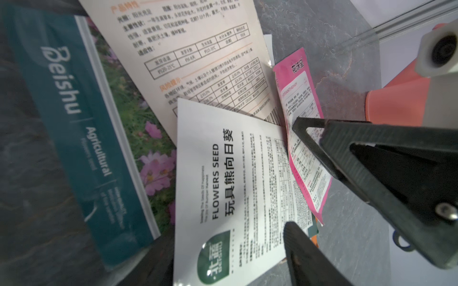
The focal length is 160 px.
After a 180-degree roll of the camera about its lens axis, is the pink packet at 295,74 pictured to the left or right of the teal packet at 82,136?
A: left B: right
Answer: A
Relative to the pink packet at 295,74, does the teal packet at 82,136 belong to the background or the foreground of the shot?
A: the background B: the foreground
Answer: B
To move the view from the pink packet at 295,74 over to the teal packet at 82,136, should the frame pan right or left?
A: right B: left
Answer: B
If rows were numbered upward starting from the bottom edge, which of the pink packet at 295,74 or the teal packet at 82,136 would be in a higher-numbered row?
A: the teal packet B: the pink packet
Answer: B
Suppose a leash fixed at the camera lets a toy go as far as the pink packet at 295,74 at most. Could the toy get to the cream packet at 197,54?
A: no B: yes
Answer: B
If this photo were rotated 180 degrees, which would then sit nearer the bottom edge, the cream packet at 197,54 or the teal packet at 82,136?
A: the teal packet B: the cream packet
Answer: B
